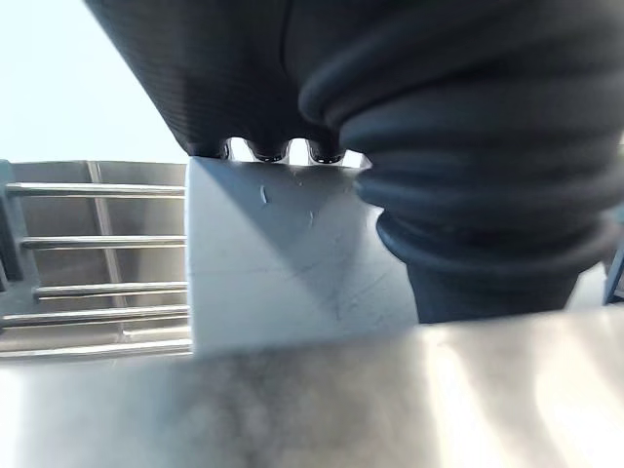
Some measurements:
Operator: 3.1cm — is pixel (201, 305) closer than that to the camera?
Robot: no
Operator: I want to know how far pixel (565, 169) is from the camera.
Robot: The range from the camera to pixel (565, 169) is 4.4cm.
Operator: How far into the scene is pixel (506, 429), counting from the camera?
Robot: Looking through the camera, pixel (506, 429) is about 6.5cm away.
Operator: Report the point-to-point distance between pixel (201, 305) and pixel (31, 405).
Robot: The vector from pixel (201, 305) to pixel (31, 405) has a length of 3.0cm.
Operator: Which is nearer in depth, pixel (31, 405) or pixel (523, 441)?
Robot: Looking at pixel (31, 405) and pixel (523, 441), what sits nearer the lens is pixel (31, 405).
